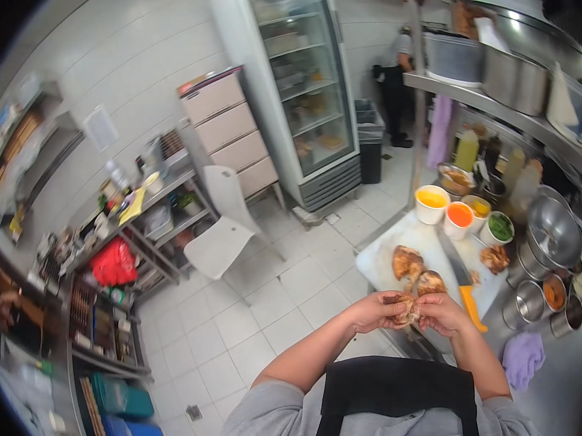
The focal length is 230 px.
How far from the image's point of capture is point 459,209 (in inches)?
20.08

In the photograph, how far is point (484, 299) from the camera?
38.5 cm

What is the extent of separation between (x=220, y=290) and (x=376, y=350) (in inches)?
48.64

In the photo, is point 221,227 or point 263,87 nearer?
point 263,87

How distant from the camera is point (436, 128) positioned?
0.612 metres

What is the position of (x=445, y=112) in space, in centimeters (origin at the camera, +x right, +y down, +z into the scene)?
(49.3, -35.2, 54.2)

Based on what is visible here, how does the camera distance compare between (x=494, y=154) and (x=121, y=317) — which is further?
(x=121, y=317)

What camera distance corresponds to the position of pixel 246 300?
1.557 m

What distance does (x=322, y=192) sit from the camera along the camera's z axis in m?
1.706

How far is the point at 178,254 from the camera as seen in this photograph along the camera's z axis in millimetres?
1883

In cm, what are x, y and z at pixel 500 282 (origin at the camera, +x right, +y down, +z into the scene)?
(59.3, 18.0, 40.5)

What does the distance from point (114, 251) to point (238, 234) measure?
100.9 cm

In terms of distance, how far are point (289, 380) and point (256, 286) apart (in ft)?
4.343

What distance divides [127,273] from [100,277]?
29.9 cm

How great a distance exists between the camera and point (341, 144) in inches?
66.08

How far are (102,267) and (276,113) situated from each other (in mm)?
1685

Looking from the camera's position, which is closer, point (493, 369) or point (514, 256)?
point (493, 369)

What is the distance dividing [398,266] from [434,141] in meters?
0.491

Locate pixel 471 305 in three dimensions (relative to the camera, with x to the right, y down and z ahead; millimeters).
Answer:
(440, 214, 386)

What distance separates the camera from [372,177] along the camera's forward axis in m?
1.839

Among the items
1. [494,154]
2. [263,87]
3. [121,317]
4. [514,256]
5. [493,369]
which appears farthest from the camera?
[121,317]

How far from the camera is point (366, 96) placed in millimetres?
2119

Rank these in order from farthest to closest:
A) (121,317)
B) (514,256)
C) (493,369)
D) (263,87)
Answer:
(121,317) → (263,87) → (514,256) → (493,369)
